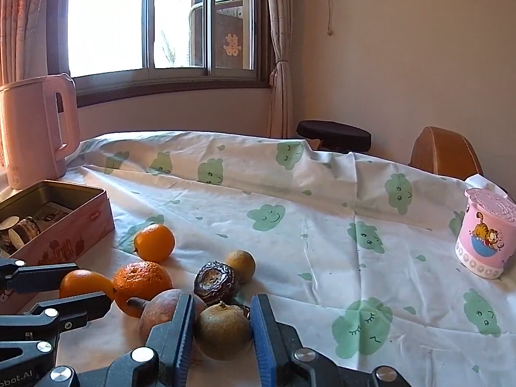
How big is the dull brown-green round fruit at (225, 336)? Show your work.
Real size: about 2.5 cm
Endpoints: (207, 307), (238, 356)
Apparent size = sqrt((238 - 207)^2 + (356 - 307)^2) = 58 px
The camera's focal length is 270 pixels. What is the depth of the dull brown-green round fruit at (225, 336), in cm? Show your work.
Depth = focal length * real size / apparent size = 270 * 2.5 / 58 = 11.6 cm
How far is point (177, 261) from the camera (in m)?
0.258
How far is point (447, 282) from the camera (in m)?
0.216
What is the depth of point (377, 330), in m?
0.176
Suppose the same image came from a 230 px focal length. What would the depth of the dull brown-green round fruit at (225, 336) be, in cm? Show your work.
Depth = focal length * real size / apparent size = 230 * 2.5 / 58 = 9.9 cm
